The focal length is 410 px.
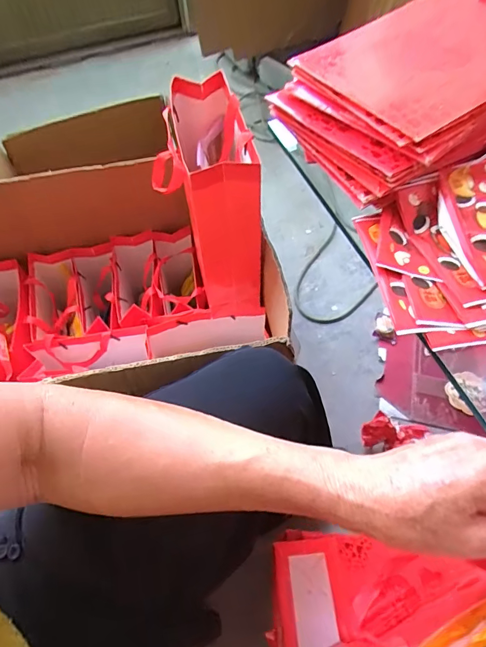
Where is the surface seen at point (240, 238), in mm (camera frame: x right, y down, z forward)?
(-3, -108, 521)

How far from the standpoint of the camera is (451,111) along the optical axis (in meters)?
0.40

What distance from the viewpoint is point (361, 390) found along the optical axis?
83.6 cm

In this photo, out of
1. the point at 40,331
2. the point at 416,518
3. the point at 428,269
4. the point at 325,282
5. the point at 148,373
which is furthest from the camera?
the point at 325,282

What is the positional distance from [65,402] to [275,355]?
0.17 meters

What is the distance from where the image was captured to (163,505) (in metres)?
0.28

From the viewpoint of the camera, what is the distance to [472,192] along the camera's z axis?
0.41 meters

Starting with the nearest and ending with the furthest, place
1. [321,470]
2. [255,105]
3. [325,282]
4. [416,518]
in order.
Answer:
[416,518]
[321,470]
[325,282]
[255,105]

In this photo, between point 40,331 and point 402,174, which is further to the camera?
point 40,331

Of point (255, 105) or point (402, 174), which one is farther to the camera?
point (255, 105)

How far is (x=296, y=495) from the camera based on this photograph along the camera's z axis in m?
0.26

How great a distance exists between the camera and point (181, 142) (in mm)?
636

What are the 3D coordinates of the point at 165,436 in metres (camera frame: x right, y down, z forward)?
(-0.052, 0.076, 0.276)

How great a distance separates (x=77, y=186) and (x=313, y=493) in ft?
1.98

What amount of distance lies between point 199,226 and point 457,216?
11.03 inches

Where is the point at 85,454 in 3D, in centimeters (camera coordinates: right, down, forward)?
(-10.2, 8.5, 26.7)

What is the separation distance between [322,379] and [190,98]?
22.19 inches

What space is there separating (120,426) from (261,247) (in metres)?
0.33

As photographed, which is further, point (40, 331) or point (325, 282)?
point (325, 282)

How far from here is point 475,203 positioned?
1.324ft

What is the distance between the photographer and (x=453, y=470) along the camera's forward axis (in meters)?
0.24

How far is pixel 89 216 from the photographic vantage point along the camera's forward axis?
2.372ft

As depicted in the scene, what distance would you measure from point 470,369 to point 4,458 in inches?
32.41
